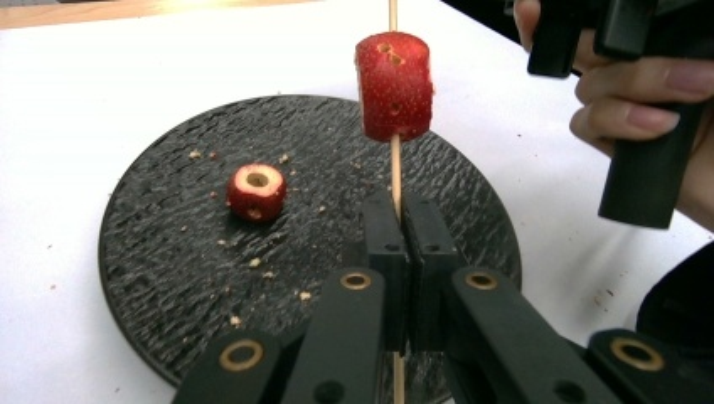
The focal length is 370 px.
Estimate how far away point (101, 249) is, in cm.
15.2
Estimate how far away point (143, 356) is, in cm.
12.8
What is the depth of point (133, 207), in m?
0.172
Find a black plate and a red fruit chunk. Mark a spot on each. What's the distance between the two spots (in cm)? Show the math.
Black plate: pixel (182, 281), depth ≈ 15.8 cm
Red fruit chunk: pixel (393, 53), depth ≈ 8.3 cm
Difference in the image plane ≈ 10.8 cm
Depth difference = 15.8 - 8.3 = 7.5 cm
Distance = √(difference in the image plane² + depth difference²) = √(10.8² + 7.5²) = 13.1 cm
